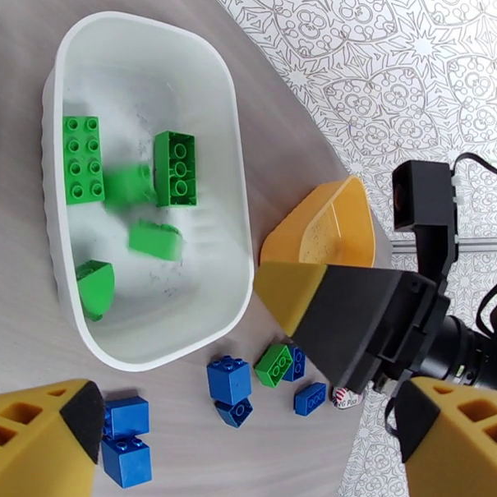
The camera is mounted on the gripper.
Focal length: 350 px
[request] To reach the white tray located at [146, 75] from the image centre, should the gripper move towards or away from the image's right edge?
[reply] Away from.
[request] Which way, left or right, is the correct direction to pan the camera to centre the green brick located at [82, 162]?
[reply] Left.
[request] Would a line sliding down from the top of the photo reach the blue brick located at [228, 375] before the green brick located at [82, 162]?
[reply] No.
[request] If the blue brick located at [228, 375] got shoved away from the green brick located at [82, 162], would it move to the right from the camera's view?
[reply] Yes.
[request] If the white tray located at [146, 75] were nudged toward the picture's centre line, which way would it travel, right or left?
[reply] Right.
